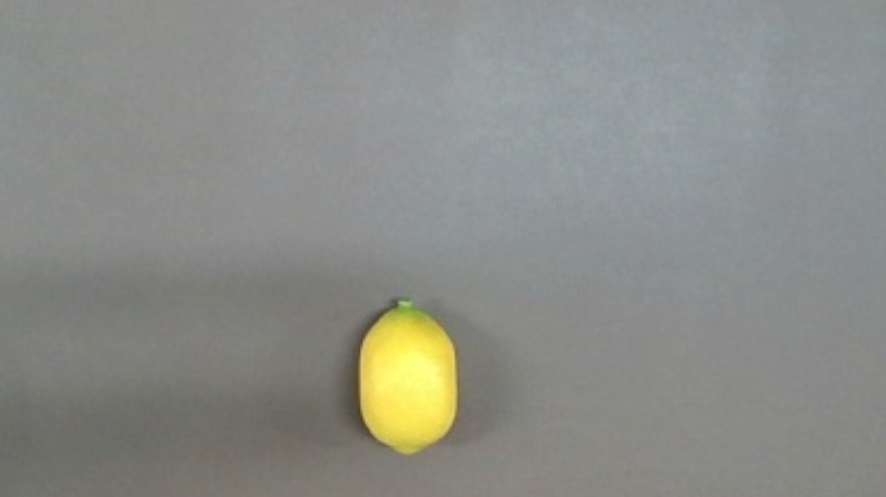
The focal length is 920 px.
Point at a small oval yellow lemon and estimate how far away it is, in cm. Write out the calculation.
Position in the image: (406, 363)
Edges: (407, 300), (407, 453)
Span in the image = 453 - 300 = 153 px
Physical span ≈ 9.3 cm
Distance = focal length × physical span / span in the image = 920 × 9.3 / 153 = 55.9 cm
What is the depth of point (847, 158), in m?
0.58
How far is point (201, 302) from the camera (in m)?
0.58
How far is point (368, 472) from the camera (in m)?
0.60
